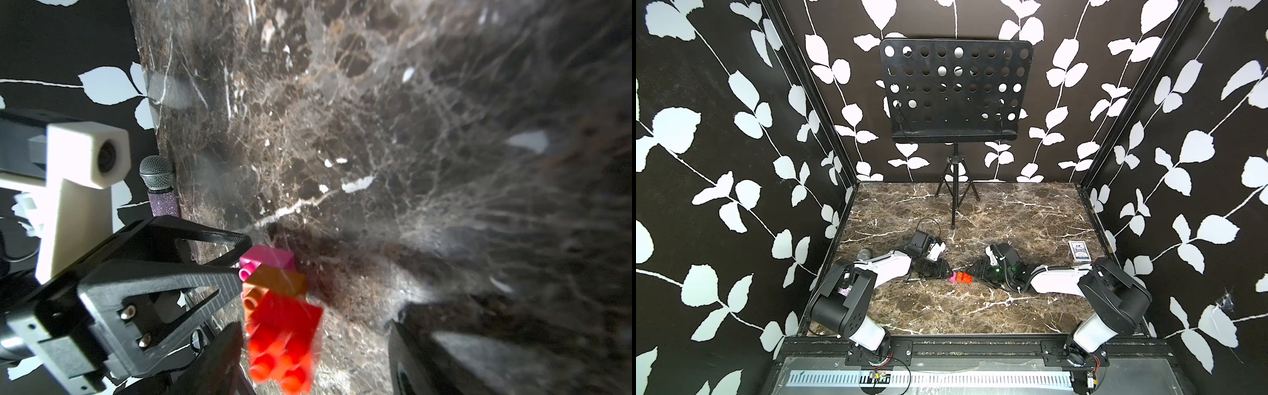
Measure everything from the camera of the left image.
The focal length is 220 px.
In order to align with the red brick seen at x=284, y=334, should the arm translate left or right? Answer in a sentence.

Relative to the gripper, the red brick seen at x=284, y=334 is on the left.

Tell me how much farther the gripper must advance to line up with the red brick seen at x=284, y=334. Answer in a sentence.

Depth-wise, along the approach, the red brick seen at x=284, y=334 lies in front of the fingers by 0.4in.

